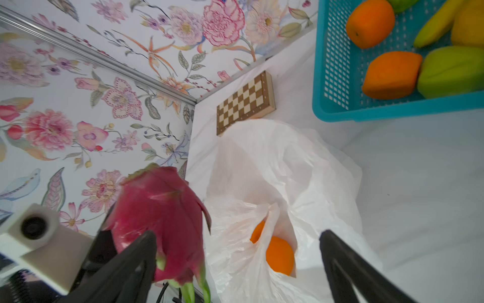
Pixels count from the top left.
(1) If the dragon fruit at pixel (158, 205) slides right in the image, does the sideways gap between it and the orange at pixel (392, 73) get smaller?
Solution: yes
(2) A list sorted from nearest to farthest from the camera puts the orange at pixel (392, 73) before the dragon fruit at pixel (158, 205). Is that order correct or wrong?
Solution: wrong
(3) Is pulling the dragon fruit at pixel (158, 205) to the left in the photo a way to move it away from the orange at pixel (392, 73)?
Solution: yes
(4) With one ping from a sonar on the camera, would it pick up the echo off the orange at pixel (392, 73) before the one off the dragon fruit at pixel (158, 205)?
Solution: no
